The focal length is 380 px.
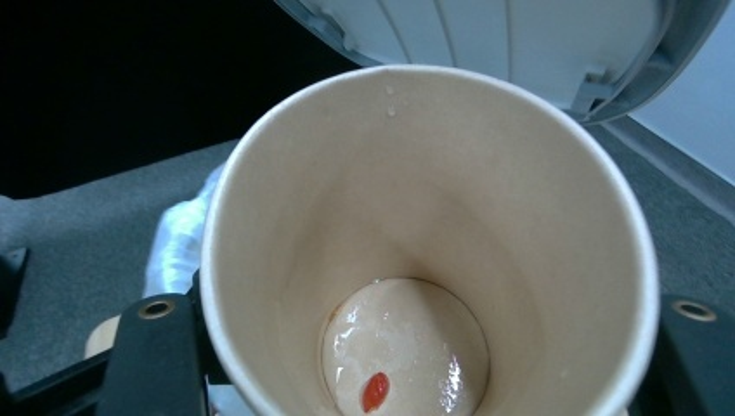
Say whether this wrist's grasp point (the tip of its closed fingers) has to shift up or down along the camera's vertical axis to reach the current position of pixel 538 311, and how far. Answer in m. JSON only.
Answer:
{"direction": "down", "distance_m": 0.020}

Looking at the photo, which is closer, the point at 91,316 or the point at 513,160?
the point at 513,160

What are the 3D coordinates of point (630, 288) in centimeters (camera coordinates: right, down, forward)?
(4.5, 1.4, 6.4)

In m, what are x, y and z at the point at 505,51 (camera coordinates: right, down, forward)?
(0.067, -0.076, 0.182)

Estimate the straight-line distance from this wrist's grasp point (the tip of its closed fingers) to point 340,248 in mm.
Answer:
37

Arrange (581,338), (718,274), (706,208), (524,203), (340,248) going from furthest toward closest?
(706,208)
(718,274)
(340,248)
(524,203)
(581,338)

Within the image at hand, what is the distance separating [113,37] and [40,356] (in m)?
0.910

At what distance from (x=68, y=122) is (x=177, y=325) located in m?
1.301

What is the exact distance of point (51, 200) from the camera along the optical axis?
1484 mm

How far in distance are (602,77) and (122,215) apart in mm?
1610

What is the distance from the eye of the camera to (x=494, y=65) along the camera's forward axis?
0.643ft

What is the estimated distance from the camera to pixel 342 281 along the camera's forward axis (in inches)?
6.30

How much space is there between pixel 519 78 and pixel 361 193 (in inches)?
4.78

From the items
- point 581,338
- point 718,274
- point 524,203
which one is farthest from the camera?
point 718,274

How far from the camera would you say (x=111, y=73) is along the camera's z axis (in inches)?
39.68

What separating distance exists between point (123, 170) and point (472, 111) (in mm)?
1415

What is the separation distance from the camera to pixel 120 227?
53.80 inches

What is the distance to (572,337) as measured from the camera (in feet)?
0.250

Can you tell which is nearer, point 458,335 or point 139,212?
point 458,335

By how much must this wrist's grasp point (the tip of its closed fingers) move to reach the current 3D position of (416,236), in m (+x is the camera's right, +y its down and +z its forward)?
(0.011, 0.005, 0.040)

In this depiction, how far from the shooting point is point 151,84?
1072 millimetres

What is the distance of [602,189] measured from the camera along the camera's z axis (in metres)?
0.073

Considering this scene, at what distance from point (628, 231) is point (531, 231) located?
1.13 inches

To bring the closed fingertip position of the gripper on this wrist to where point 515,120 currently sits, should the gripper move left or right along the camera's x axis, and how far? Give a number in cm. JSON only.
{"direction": "right", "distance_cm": 2.5}

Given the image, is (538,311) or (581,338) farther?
(538,311)

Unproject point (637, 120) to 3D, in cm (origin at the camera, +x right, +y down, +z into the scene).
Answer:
(105.3, -34.0, 145.5)

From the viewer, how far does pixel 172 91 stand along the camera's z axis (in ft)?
3.645
